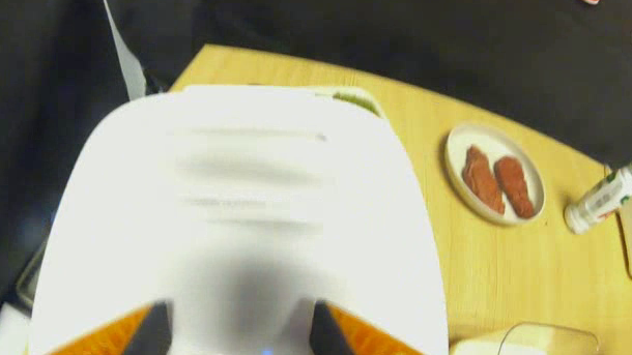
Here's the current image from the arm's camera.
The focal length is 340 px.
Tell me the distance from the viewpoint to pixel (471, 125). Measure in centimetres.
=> 55.2
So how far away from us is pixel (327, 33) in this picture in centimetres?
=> 59.6
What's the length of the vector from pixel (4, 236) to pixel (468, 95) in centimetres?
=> 106.8
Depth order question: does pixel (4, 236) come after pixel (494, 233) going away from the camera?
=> yes
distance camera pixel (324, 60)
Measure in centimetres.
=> 65.7
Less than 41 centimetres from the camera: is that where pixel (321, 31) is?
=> no
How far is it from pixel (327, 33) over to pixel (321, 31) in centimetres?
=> 1.3
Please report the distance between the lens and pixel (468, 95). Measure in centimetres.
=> 60.5
